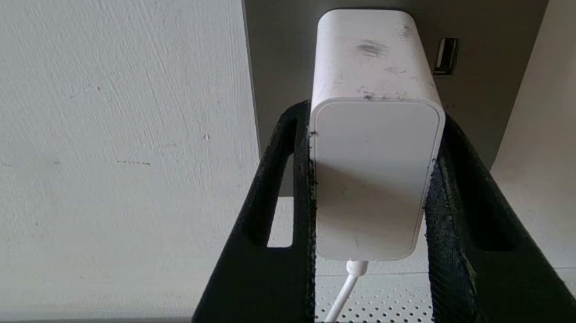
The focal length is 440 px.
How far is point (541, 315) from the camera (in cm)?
6.6
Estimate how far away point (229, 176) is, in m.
0.175
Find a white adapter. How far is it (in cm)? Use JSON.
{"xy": [375, 124], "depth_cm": 9.4}
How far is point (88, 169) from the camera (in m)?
0.172
